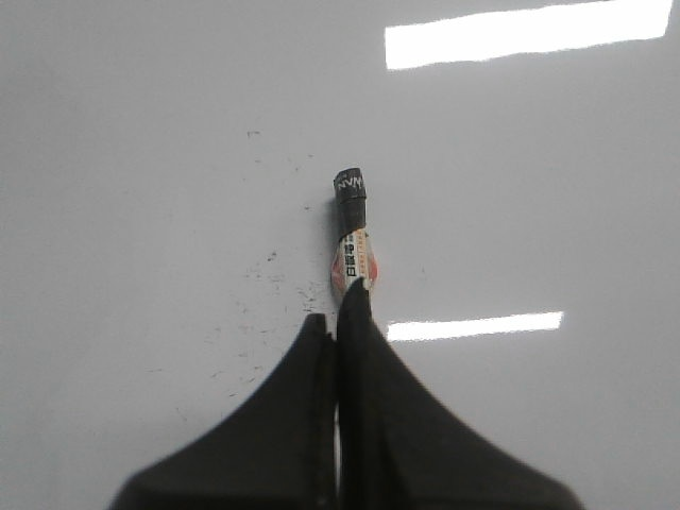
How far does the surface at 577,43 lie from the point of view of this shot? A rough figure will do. About 15 inches from the camera.
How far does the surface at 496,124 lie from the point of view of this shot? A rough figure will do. About 15 inches from the camera.
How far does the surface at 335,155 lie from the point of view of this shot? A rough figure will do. About 15 inches from the camera.
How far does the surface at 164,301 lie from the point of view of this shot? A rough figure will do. About 14 inches from the camera.
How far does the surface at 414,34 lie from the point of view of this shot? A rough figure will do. About 15 inches from the camera.
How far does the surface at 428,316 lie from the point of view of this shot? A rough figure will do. About 13 inches from the camera.
